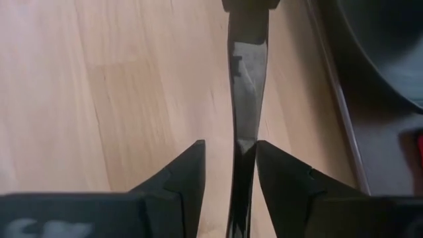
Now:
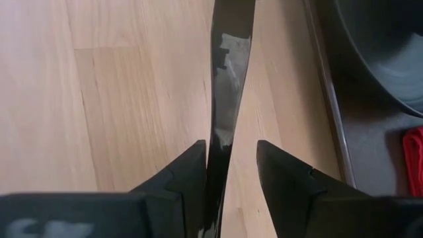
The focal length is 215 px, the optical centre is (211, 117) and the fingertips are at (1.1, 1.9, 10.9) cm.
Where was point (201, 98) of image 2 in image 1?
[209, 106]
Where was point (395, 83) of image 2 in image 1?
[406, 83]
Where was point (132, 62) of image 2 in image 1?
[142, 75]
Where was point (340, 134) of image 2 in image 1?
[351, 136]
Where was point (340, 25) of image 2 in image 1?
[344, 28]
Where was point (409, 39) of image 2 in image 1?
[418, 38]
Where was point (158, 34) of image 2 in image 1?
[166, 48]
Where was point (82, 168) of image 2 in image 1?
[96, 171]
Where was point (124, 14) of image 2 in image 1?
[132, 30]
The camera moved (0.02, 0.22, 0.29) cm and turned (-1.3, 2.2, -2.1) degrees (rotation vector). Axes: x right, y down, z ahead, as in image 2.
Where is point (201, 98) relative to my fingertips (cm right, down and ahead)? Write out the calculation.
Match in image 1: (209, 106)
Lens distortion: small
Corrected for the turn = (209, 106) rotated by (1.3, -2.2, 2.1) degrees = (201, 101)
Shift in y = 101 - 98 = 3 px, too small to triangulate
Depth by eye ≈ 16.1 cm
Right of the camera = (x - centre x) × depth / focal length = (201 - 211) × 16.1 / 215 = -0.7 cm
Down from the camera = (y - centre y) × depth / focal length = (98 - 117) × 16.1 / 215 = -1.4 cm
Offset = (right, down, depth) - fingertips = (-0.7, -1.4, 16.1) - (1.1, 1.9, 10.9) = (-1.8, -3.3, 5.2) cm
Between the fingers? no
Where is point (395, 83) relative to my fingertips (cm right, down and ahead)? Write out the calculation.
Match in image 1: (406, 83)
Lens distortion: small
Corrected for the turn = (406, 83) rotated by (1.3, -2.2, 2.1) degrees = (393, 86)
Shift in y = 86 - 83 = 3 px, too small to triangulate
Depth by eye ≈ 21.1 cm
Right of the camera ≈ 18.3 cm
Down from the camera ≈ -3.4 cm
Offset = (right, down, depth) - fingertips = (18.3, -3.4, 21.1) - (1.1, 1.9, 10.9) = (17.2, -5.3, 10.2) cm
Between the fingers? no
